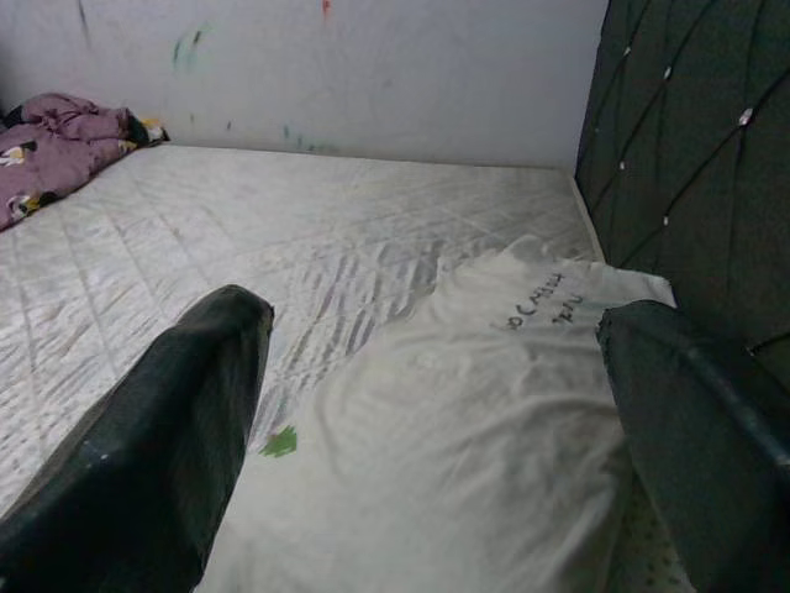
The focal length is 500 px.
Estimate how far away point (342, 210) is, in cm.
116.5
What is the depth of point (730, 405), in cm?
6.5
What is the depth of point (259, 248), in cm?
101.4
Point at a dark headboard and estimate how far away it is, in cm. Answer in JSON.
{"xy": [684, 163], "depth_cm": 65.2}
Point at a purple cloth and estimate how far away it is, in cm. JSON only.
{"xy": [67, 138], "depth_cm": 144.8}
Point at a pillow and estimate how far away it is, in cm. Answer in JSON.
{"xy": [457, 462], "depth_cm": 41.1}
